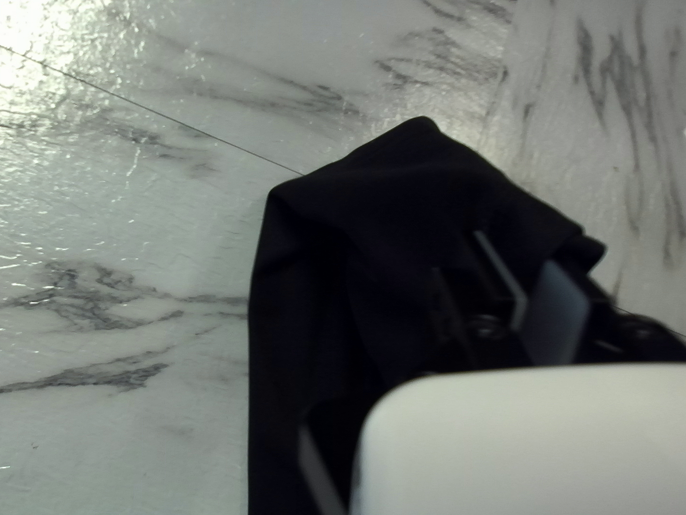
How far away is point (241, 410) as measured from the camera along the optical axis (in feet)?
0.903

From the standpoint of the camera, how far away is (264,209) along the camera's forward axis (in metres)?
0.294

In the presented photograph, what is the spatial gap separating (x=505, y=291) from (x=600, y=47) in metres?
0.352

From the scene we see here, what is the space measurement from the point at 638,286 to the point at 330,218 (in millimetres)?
247

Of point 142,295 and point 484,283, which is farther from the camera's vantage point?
point 142,295

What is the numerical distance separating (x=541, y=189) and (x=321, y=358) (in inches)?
7.84

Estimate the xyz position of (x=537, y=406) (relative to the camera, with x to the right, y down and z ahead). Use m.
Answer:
(0.029, 0.022, 0.077)

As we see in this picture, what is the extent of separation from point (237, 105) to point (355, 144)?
77 mm

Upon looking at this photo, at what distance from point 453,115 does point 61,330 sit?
276 mm

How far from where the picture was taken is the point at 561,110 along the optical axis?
0.380 m

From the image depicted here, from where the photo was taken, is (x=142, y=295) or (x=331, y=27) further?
(x=331, y=27)

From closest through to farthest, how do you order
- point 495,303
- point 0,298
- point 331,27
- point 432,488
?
point 432,488 < point 495,303 < point 0,298 < point 331,27

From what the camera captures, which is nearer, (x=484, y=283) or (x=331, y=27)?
(x=484, y=283)

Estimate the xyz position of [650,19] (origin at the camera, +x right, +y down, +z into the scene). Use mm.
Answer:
(240, -187, 421)

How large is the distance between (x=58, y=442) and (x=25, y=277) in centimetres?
8.6

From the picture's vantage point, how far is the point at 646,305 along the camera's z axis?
381mm

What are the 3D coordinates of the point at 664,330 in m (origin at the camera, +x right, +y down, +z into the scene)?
(0.072, 0.016, 0.120)

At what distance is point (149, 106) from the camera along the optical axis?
0.279 m

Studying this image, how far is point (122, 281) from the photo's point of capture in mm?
262

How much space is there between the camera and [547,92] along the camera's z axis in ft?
1.239

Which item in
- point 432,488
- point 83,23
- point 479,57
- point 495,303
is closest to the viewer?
point 432,488

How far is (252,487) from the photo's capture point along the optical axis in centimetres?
27.0

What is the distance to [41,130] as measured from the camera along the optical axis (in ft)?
0.844
